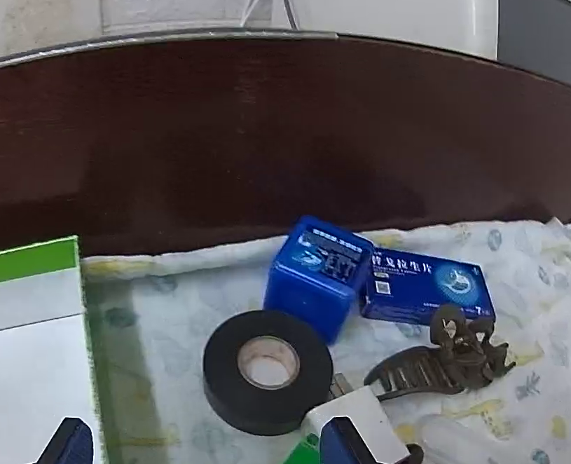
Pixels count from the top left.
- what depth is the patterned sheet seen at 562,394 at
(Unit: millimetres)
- 271 millimetres
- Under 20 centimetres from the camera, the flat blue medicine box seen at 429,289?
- nope
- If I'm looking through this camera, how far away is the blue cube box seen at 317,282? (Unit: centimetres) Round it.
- 24 centimetres
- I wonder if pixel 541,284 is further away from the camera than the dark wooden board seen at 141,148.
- yep
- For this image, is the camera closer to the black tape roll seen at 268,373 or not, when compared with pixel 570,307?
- yep
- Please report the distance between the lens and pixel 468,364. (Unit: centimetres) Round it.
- 22 centimetres
